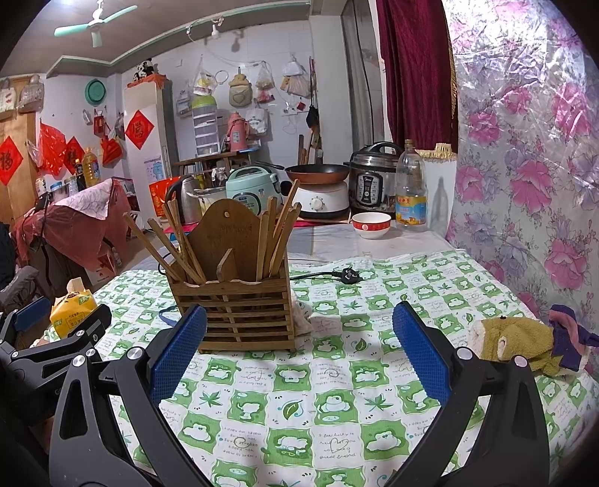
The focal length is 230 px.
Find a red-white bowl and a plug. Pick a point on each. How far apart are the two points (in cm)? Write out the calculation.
Red-white bowl: pixel (371, 224), depth ~ 63.1 cm
Plug: pixel (348, 277), depth ~ 43.4 cm
Offset across the image ~ 15.9 cm
Depth offset = 63.1 - 43.4 = 19.7 cm
Distance = sqrt(offset across the image**2 + depth offset**2) = sqrt(15.9**2 + 19.7**2) = 25.3 cm
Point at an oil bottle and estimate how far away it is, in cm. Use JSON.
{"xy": [411, 191], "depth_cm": 66.1}
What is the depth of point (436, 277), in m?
0.407
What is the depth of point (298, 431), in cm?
16.8
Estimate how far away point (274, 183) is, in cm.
87.5
